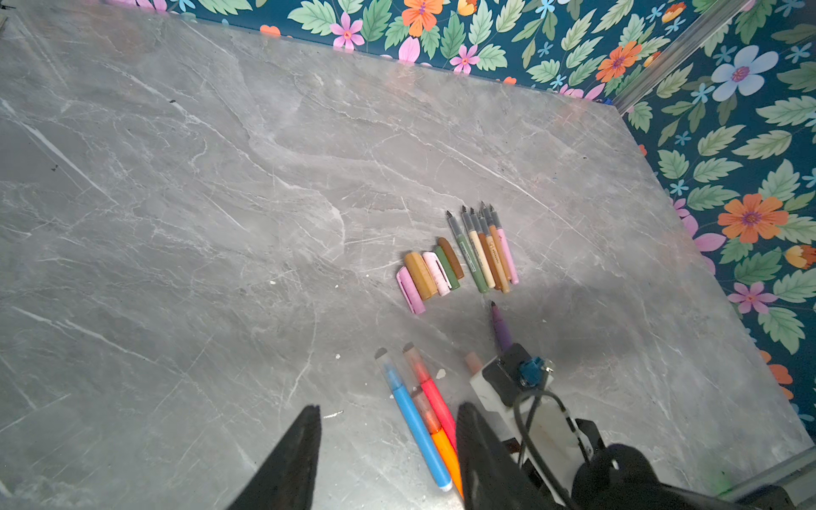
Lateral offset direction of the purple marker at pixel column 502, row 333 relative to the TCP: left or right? right
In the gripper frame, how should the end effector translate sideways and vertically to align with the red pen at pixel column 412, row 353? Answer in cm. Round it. right by 3 centimetres / down by 15 centimetres
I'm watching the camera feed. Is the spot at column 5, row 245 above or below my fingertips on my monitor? above
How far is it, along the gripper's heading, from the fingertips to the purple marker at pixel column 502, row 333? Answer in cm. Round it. 22 centimetres
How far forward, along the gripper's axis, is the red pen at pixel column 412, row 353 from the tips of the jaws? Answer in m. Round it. 0.19 metres
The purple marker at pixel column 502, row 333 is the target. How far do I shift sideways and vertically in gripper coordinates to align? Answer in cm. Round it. right by 15 centimetres / down by 15 centimetres
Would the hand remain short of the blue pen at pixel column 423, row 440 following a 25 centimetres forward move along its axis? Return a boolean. false
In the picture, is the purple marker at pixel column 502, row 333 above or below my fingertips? above
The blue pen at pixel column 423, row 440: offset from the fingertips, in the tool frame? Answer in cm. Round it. right by 3 centimetres / down by 19 centimetres / forward by 12 centimetres
